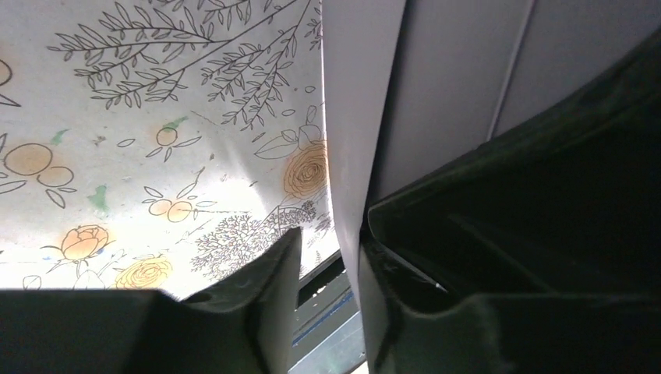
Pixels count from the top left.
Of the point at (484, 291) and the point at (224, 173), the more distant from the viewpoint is the point at (224, 173).
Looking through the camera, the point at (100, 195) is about 131 mm away.
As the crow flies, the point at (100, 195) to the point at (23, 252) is 34 mm.
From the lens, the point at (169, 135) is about 135 mm away.
